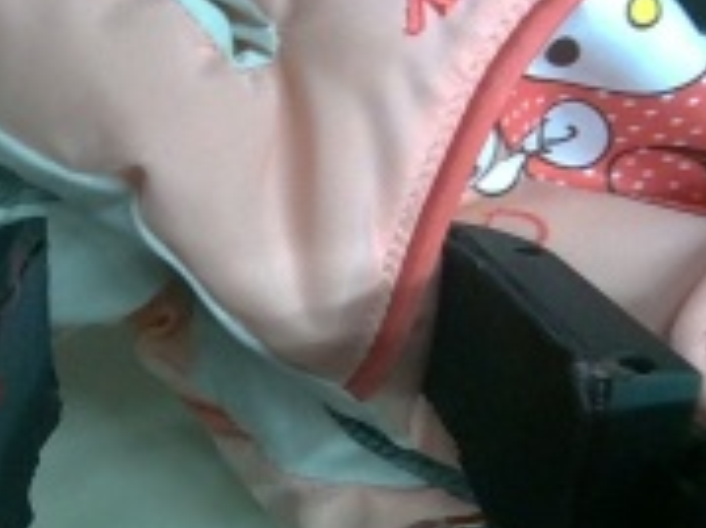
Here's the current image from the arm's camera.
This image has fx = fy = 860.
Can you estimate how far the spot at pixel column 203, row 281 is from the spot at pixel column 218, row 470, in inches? 3.8 inches
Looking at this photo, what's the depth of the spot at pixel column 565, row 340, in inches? 2.9 inches
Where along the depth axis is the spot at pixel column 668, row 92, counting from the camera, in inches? 3.8 inches
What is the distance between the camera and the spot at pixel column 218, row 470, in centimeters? 16.8 centimeters
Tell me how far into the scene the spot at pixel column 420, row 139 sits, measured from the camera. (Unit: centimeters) 8.3 centimeters
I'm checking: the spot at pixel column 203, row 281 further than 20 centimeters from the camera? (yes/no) no
